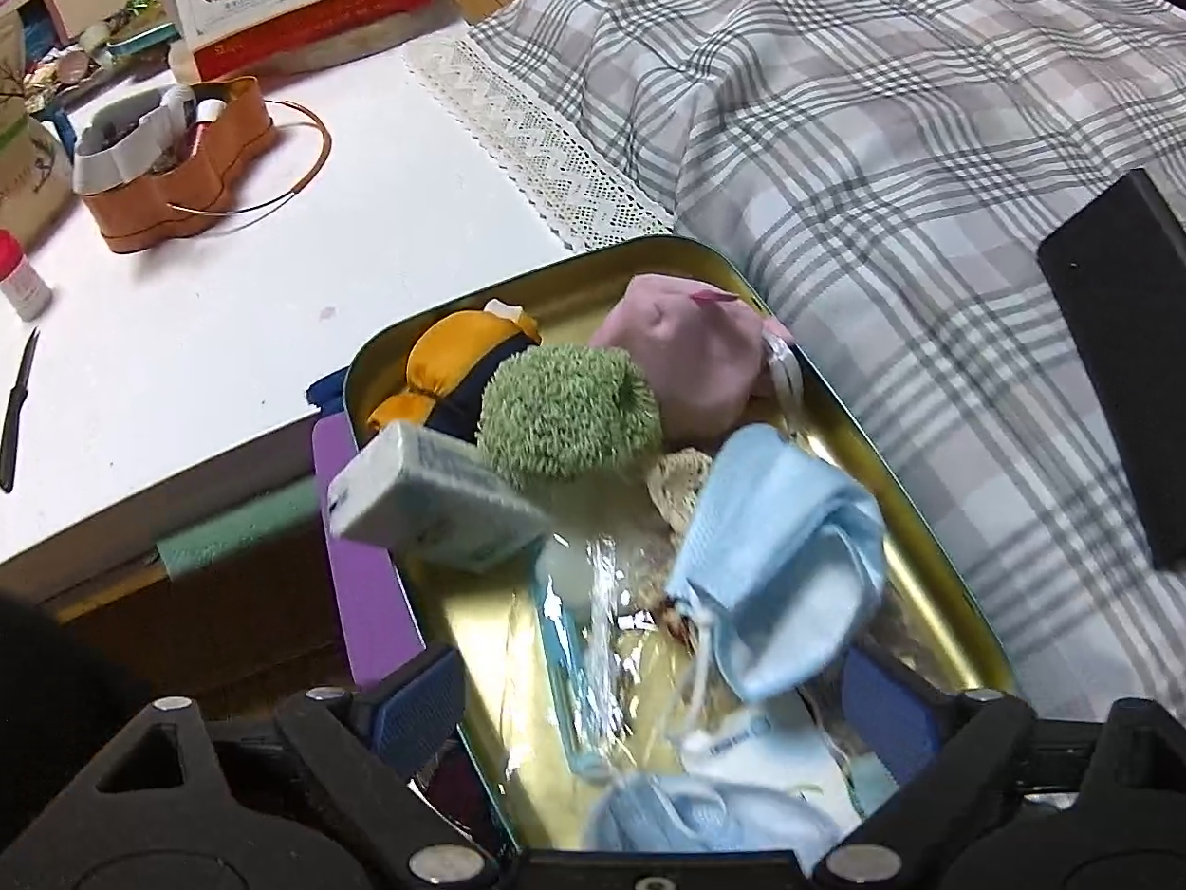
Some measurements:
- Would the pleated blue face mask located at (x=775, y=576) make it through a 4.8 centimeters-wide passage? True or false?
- false
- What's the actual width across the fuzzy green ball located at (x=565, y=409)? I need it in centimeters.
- Just about 6.3 centimeters.
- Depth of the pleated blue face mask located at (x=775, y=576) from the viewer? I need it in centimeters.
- Somewhere near 21.0 centimeters.
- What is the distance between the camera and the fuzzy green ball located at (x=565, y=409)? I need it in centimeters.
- 22.9 centimeters from the camera.
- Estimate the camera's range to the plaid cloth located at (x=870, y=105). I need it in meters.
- 0.340 meters, roughly.
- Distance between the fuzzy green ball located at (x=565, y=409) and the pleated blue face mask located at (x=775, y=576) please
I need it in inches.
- Roughly 3.4 inches.
